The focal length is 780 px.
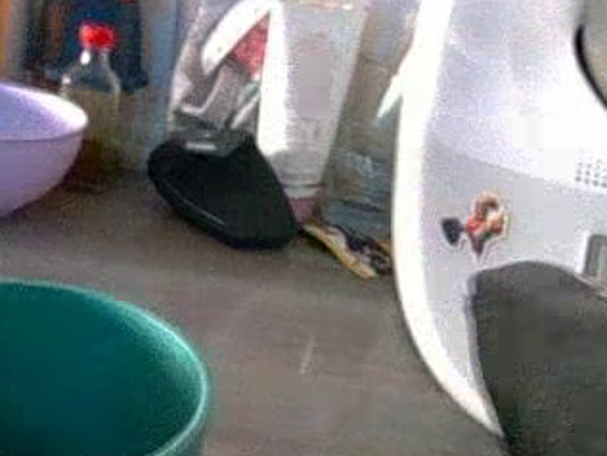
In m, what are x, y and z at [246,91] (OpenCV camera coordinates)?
(-0.039, -0.092, 0.526)

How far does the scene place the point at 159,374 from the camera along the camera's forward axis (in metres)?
0.19

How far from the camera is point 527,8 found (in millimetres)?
397

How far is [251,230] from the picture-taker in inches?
18.98

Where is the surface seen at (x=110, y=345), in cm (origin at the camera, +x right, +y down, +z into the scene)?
(-4.9, 3.0, 19.2)

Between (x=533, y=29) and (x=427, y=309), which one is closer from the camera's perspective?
(x=427, y=309)

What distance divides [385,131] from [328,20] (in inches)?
3.35

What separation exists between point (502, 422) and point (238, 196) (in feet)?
1.34

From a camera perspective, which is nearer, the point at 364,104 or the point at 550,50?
the point at 550,50

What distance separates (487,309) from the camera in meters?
0.10

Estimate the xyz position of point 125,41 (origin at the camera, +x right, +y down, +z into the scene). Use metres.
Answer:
(-0.123, -0.128, 0.529)

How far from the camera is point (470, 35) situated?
1.261 feet

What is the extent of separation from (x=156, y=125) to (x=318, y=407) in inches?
11.36

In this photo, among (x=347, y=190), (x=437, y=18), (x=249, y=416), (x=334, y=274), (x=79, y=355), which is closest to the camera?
(x=79, y=355)

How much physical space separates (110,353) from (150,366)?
12mm

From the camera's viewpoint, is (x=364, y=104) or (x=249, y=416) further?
(x=364, y=104)

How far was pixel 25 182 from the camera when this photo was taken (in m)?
0.42

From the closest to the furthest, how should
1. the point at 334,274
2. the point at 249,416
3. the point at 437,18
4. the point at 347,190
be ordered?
the point at 249,416, the point at 437,18, the point at 334,274, the point at 347,190

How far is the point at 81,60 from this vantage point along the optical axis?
1.676ft

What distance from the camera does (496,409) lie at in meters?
0.09

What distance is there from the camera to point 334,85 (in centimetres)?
52.2

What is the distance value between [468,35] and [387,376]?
16.6 centimetres

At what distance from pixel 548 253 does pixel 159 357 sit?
0.669 ft
